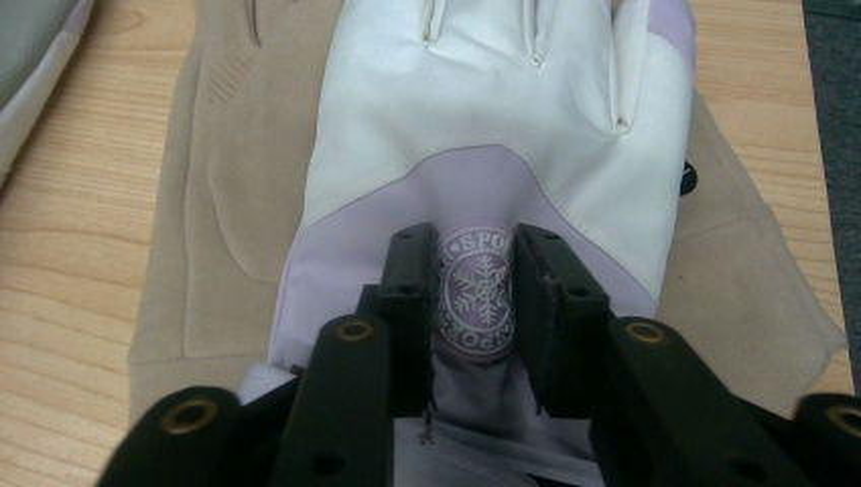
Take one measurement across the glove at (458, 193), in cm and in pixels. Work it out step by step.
Actual size ≈ 9.7 cm
Endpoints: (311, 162), (671, 238)
Size in the image = √((671 − 311)² + (238 − 162)²) = 368 px
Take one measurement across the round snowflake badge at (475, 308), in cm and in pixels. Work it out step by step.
Actual size ≈ 3.1 cm
Endpoints: (475, 228), (475, 360)
Size in the image = 360 − 228 = 132 px
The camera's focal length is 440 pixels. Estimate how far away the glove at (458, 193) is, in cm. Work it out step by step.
Depth = focal length × actual size / size in the image = 440 × 9.7 / 368 = 11.6 cm
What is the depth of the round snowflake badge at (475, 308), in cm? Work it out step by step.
Depth = focal length × actual size / size in the image = 440 × 3.1 / 132 = 10.3 cm
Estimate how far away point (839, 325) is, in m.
0.141
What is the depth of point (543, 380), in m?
0.079
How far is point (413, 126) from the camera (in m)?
0.117
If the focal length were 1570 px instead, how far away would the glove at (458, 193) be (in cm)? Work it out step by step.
Depth = focal length × actual size / size in the image = 1570 × 9.7 / 368 = 41.4 cm
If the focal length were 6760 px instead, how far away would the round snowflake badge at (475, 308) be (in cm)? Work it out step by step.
Depth = focal length × actual size / size in the image = 6760 × 3.1 / 132 = 158.8 cm
